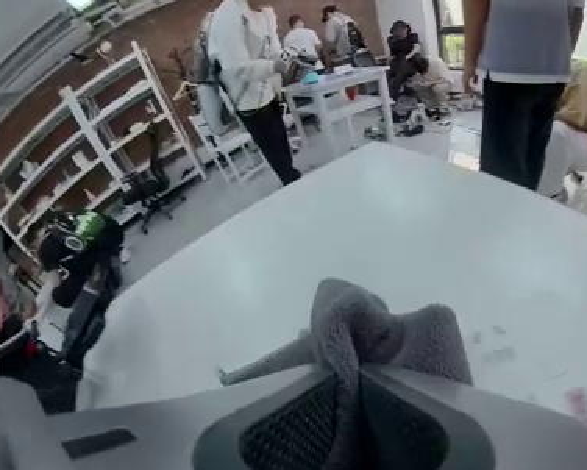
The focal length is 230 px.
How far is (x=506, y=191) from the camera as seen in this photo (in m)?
0.204

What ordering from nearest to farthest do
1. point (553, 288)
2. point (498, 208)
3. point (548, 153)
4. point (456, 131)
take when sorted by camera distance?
point (553, 288)
point (498, 208)
point (548, 153)
point (456, 131)

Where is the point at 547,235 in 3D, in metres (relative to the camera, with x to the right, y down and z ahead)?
(0.239, -0.004, 0.145)

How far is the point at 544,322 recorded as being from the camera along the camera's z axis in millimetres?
104

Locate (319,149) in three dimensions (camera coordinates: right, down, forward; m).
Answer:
(0.267, -0.980, 2.617)

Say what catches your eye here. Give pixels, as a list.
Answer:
- cloth (359, 352)
- strip (581, 402)

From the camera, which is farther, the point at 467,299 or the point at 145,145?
the point at 145,145

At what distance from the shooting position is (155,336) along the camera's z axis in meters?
0.262

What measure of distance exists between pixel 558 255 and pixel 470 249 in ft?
0.282

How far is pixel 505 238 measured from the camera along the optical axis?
16.8 centimetres

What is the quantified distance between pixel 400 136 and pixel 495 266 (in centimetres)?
252.4

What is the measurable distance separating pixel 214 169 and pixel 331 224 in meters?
3.463

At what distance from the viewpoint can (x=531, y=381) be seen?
0.086m

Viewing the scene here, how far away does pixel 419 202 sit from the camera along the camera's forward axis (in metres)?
0.252

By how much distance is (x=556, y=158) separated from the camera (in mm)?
741

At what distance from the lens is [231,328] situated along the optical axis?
0.229 meters

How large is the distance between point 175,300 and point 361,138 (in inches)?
101.41

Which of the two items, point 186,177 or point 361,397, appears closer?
point 361,397
